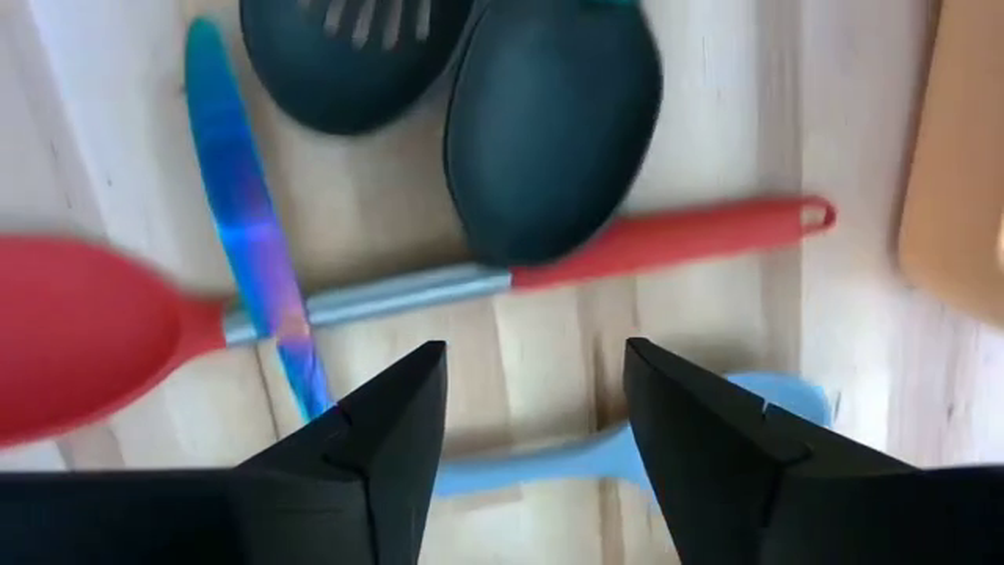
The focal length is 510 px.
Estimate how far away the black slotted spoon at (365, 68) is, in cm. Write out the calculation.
Actual size ≈ 5.9 cm
Endpoints: (254, 68), (444, 68)
Apparent size = 444 - 254 = 190 px
Distance = focal length * actual size / apparent size = 510 * 5.9 / 190 = 15.8 cm
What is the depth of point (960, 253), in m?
0.18
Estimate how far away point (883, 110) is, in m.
0.20
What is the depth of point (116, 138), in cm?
17.4
